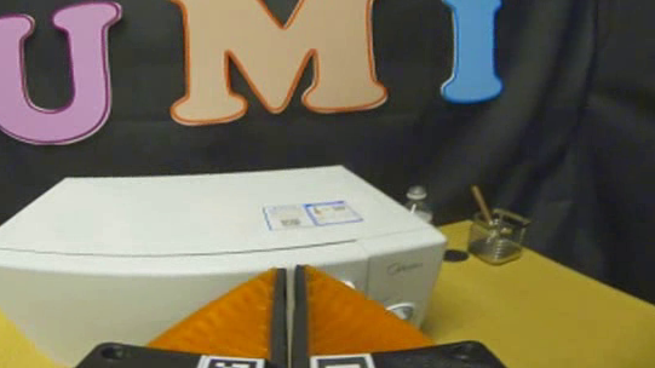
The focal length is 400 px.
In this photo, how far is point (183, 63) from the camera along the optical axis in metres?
0.539

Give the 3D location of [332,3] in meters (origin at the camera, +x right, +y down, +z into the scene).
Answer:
(0.014, -0.333, 0.568)

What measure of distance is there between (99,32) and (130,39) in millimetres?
54

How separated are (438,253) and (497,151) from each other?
538 millimetres

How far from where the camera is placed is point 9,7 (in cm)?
40.9

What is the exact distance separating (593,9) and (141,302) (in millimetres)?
1046

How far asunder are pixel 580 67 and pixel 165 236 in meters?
0.921

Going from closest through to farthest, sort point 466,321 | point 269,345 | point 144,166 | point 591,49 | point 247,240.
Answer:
point 269,345 < point 247,240 < point 466,321 < point 144,166 < point 591,49

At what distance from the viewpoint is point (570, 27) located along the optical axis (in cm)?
70.4

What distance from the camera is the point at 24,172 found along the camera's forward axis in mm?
524

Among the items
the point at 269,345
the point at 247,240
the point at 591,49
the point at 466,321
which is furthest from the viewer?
the point at 591,49

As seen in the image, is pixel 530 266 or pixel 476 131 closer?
pixel 530 266

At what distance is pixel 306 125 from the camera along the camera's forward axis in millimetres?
636

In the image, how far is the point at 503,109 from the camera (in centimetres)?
73.8

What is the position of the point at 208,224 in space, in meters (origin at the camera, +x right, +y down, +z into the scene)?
(-0.107, 0.045, 0.343)

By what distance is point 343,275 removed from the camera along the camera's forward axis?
0.951ft

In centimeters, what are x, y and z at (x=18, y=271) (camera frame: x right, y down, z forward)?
(-23.4, 9.2, 22.5)

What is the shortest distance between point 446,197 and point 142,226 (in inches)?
24.24

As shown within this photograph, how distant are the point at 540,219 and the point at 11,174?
3.765ft

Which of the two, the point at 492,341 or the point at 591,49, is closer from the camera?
the point at 492,341

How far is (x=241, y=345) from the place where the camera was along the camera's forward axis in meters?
0.098

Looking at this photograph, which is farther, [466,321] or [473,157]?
[473,157]

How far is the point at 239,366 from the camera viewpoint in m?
0.080
